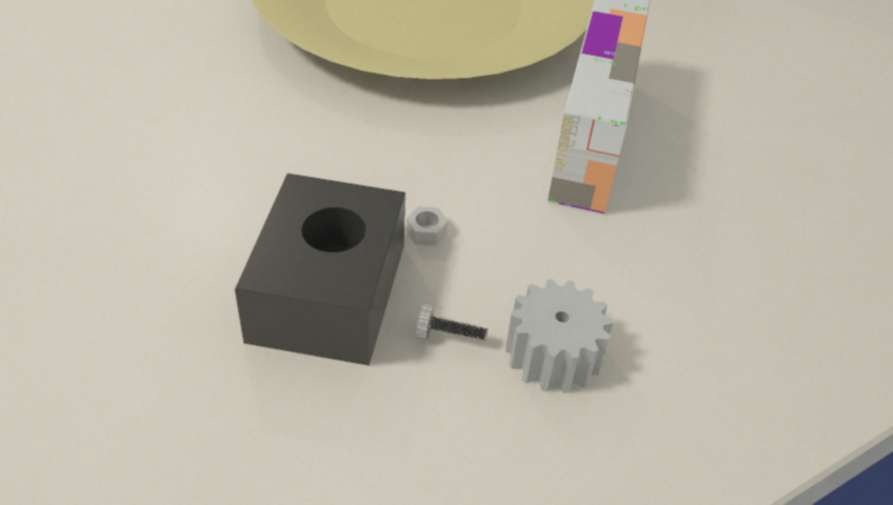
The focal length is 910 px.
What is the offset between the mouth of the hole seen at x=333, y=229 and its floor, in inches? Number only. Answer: 0.9
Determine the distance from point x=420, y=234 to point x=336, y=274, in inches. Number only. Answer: 2.5
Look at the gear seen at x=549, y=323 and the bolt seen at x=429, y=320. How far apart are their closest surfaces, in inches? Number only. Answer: 0.3
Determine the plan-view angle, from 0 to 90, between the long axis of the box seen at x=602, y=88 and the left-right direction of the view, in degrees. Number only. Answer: 76
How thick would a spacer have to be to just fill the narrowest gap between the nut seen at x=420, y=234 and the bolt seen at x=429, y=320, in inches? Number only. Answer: 1.6
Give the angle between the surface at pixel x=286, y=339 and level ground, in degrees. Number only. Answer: 90
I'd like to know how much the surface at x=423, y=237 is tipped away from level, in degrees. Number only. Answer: 88
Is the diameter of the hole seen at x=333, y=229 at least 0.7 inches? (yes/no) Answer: yes
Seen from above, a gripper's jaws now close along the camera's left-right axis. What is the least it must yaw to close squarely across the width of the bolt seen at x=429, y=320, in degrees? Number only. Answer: 80
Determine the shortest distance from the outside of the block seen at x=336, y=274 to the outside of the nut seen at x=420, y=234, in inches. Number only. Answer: 0.2
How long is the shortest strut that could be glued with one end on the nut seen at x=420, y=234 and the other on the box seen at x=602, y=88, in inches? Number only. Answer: 2.1
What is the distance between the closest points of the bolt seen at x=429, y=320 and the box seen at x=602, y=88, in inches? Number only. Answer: 3.5
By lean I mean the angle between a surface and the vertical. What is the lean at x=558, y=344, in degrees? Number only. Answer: 89
